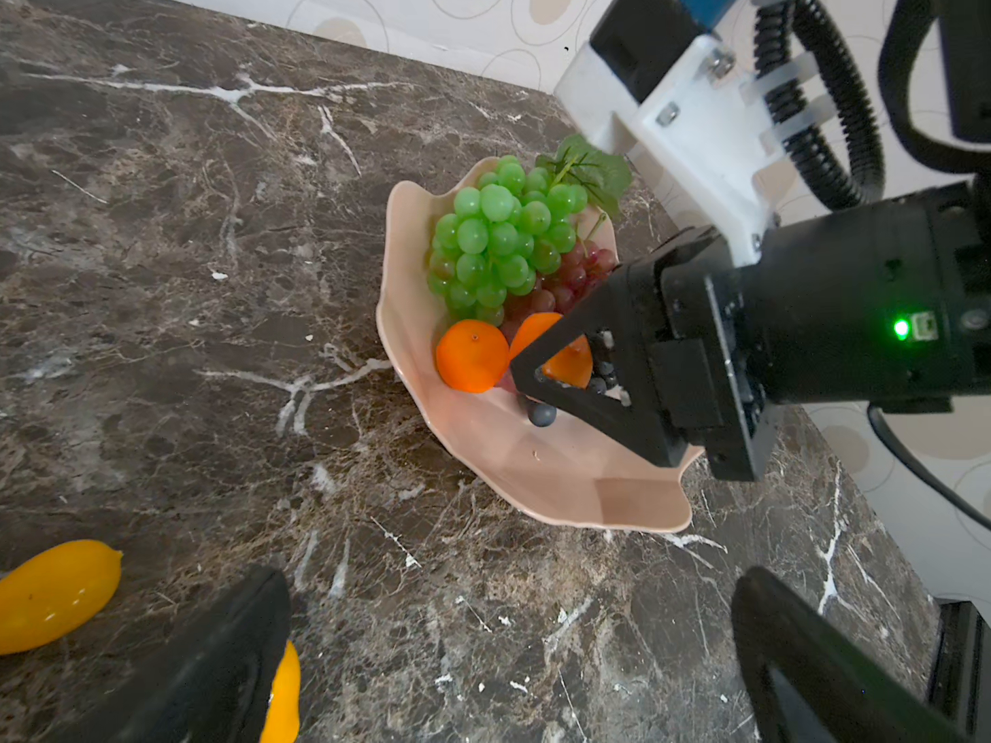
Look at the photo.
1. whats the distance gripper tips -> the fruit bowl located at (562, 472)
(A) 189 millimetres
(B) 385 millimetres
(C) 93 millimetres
A
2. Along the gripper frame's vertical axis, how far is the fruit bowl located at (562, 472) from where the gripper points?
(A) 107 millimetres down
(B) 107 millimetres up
A
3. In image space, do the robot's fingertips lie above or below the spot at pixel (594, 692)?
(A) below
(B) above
B
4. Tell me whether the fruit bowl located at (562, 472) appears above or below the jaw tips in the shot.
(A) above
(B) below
A
